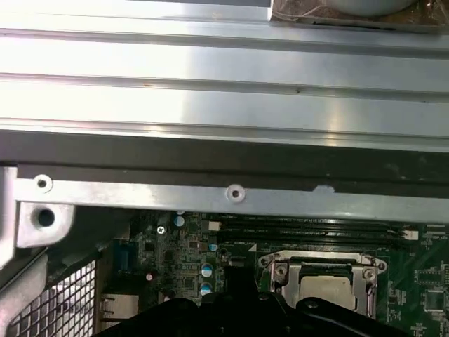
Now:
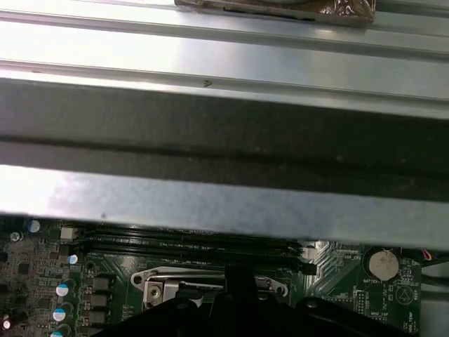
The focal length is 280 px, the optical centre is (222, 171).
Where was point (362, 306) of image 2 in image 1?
[448, 277]
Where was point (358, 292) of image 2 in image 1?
[445, 266]
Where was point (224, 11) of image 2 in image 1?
[314, 25]
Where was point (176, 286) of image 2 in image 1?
[299, 266]
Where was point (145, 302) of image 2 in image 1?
[273, 281]
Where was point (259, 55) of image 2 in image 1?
[345, 63]
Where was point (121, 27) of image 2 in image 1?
[223, 43]
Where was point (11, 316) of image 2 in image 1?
[164, 293]
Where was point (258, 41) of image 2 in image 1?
[344, 50]
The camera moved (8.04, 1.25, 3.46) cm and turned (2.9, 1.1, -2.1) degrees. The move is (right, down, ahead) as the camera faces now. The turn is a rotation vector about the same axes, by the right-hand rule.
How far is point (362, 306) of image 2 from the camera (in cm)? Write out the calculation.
Same point in image 1: (448, 277)
Lens distortion: small
With the camera's turn undone = (448, 277) rotated by (-2.9, -1.1, 2.1) degrees = (440, 300)
Parallax in x = 440 − 362 = 78 px
Pixels from centre = 440 − 222 = 218 px
Depth = (focal length × move right − pixels from centre × move ahead) / parallax = (280 × 8.04 − 218 × 3.46) / 78 = (2251.2 − 754.28) / 78 = 1496.92 / 78 = 19.2 cm
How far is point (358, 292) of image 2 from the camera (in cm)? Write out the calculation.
Same point in image 1: (445, 266)
Lens distortion: small
With the camera's turn undone = (445, 266) rotated by (-2.9, -1.1, 2.1) degrees = (437, 289)
Parallax in x = 437 − 358 = 79 px
Pixels from centre = 437 − 222 = 215 px
Depth = (focal length × move right − pixels from centre × move ahead) / parallax = (280 × 8.04 − 215 × 3.46) / 79 = (2251.2 − 743.9) / 79 = 1507.3 / 79 = 19.1 cm
